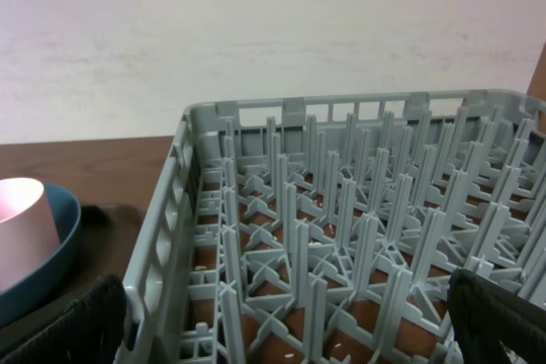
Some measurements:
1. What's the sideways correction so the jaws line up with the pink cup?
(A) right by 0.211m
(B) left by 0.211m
(B) left by 0.211m
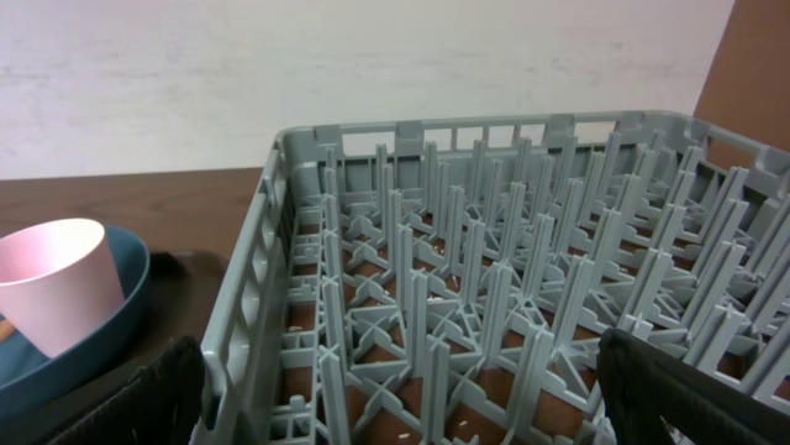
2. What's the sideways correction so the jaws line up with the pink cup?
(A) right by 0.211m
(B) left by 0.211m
(B) left by 0.211m
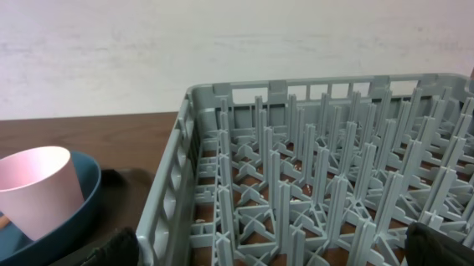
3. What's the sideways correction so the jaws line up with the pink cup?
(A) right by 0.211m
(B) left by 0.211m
(B) left by 0.211m
